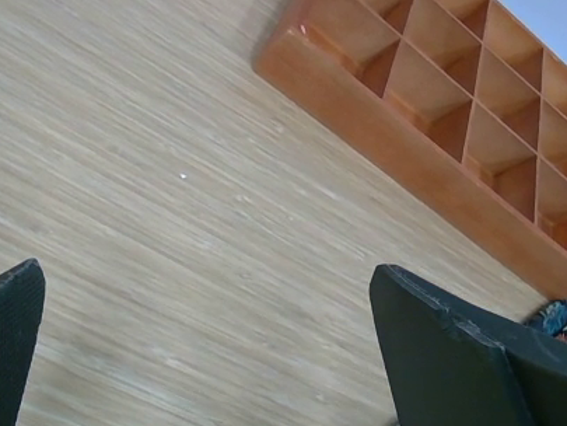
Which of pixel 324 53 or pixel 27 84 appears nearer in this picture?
pixel 27 84

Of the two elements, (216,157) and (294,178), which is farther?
(294,178)

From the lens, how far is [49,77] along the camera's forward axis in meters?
0.314

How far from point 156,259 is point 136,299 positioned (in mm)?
27

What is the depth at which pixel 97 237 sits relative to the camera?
11.62 inches

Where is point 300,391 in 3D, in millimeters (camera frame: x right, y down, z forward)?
(10, 107, 333)

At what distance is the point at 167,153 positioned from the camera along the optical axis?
0.342 meters

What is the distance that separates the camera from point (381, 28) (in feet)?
1.496

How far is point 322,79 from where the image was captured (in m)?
0.403

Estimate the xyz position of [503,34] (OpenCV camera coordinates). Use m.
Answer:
(0.227, -0.186, 0.597)

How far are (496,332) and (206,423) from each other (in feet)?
0.743

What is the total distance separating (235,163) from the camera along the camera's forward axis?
371 mm

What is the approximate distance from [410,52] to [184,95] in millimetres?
203

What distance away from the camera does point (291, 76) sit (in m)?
0.408

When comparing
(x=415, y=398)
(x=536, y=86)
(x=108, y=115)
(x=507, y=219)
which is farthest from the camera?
(x=536, y=86)

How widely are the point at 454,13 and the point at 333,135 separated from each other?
24.5 centimetres

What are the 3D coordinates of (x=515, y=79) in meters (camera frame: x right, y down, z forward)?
(0.220, -0.128, 0.547)

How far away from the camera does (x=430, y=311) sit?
11.7cm

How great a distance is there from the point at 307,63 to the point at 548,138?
0.998 feet

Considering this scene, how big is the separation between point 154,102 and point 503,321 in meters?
0.289

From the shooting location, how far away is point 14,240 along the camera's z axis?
26.8cm

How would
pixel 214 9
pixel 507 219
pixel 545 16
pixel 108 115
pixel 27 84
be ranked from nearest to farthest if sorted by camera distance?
pixel 27 84 < pixel 108 115 < pixel 214 9 < pixel 507 219 < pixel 545 16
